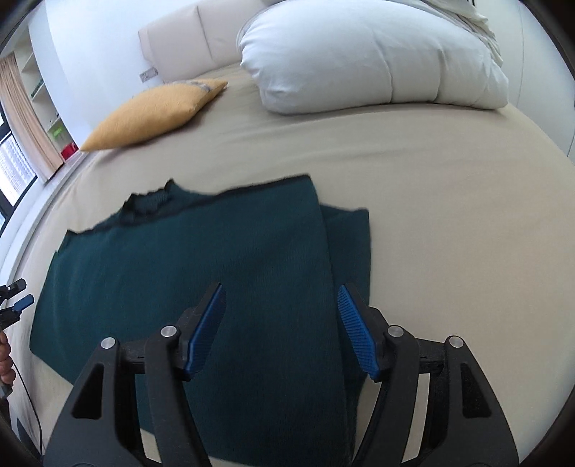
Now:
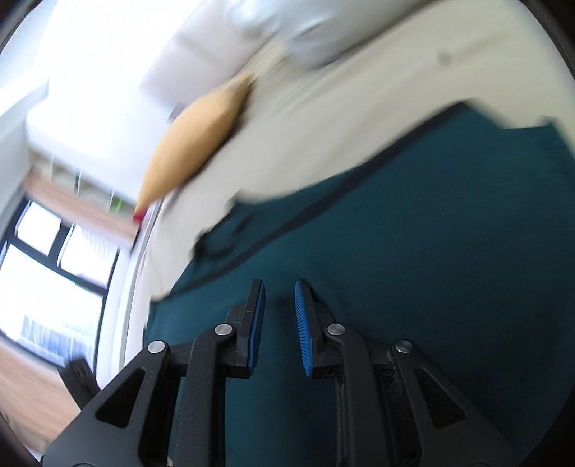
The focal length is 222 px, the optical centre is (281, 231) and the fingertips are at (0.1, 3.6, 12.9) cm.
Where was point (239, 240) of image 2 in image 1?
[160, 209]
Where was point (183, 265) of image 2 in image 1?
[110, 213]
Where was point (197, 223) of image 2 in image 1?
[129, 187]
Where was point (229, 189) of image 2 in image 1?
[165, 172]
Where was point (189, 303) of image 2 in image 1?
[105, 240]
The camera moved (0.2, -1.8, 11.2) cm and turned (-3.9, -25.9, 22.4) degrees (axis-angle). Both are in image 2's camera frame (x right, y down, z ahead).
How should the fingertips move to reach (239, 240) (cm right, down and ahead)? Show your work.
Match in image 1: (160, 209)
Lens distortion: too large to triangulate
Depth by eye ≈ 21.7 cm
Right of the camera = (x - centre x) · depth / focal length = (239 - 281) · 21.7 / 222 = -4.1 cm
Down from the camera = (y - centre y) · depth / focal length = (240 - 231) · 21.7 / 222 = 0.9 cm
Offset = (right, down, depth) - fingertips = (-4.1, 0.9, 21.7) - (0.1, 3.6, 12.9) = (-4.2, -2.7, 8.8) cm
Between the fingers? no
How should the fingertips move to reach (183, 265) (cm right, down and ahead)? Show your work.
Match in image 1: (110, 213)
Lens distortion: too large to triangulate
Depth by eye ≈ 31.5 cm
Right of the camera ≈ -15.1 cm
Down from the camera ≈ 5.2 cm
Offset = (right, down, depth) - fingertips = (-15.1, 5.2, 31.5) - (0.1, 3.6, 12.9) = (-15.2, 1.6, 18.6) cm
Between the fingers? no
